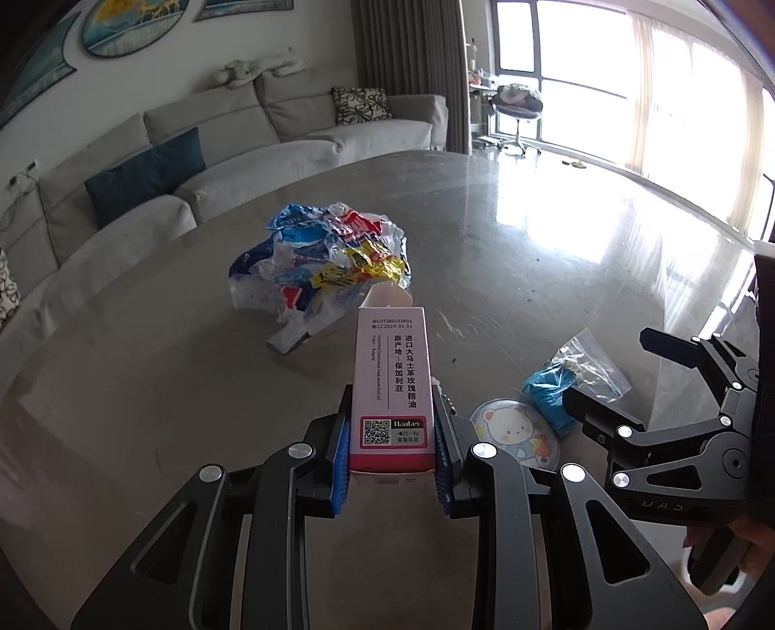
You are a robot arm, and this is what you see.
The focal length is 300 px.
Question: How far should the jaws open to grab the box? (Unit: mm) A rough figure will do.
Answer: 26 mm

